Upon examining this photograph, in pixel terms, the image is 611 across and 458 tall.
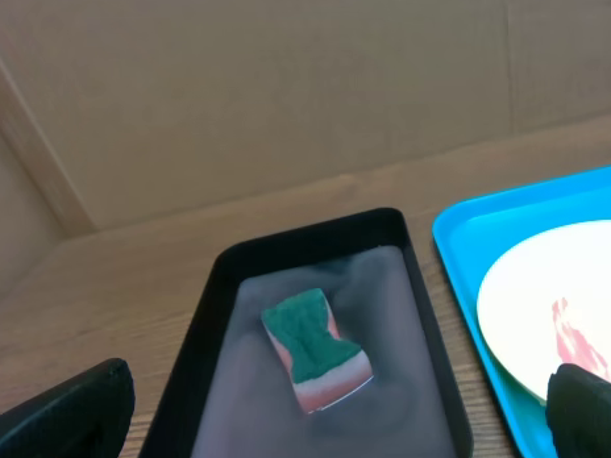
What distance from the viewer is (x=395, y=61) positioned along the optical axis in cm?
53.2

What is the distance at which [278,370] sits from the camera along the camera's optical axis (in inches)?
12.82

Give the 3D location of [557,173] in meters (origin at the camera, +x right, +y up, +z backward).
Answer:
(0.272, 0.060, -0.438)

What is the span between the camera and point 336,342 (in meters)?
0.294

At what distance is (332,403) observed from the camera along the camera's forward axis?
0.931 feet

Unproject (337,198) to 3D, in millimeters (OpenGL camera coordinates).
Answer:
(43, 40, -553)

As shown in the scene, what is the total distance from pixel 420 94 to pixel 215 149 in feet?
0.969

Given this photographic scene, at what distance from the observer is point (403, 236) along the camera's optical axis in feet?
1.296

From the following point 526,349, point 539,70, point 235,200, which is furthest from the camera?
point 235,200

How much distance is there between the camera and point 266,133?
603 mm

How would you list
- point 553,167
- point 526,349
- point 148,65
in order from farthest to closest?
point 148,65
point 553,167
point 526,349

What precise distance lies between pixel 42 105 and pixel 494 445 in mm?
685

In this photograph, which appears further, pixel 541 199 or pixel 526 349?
pixel 541 199

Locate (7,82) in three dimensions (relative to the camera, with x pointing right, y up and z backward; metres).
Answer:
(-0.406, 0.201, -0.619)

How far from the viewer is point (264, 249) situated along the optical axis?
17.20 inches

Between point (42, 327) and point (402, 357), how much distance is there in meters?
0.423

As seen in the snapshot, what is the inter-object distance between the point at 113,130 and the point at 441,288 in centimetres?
51.6

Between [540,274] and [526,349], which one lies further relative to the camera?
[540,274]

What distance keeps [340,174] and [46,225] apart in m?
0.480

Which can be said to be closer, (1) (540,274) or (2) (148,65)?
(1) (540,274)

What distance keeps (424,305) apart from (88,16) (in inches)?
21.34

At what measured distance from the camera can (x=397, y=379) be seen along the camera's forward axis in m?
0.283

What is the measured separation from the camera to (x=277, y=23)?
52.9cm
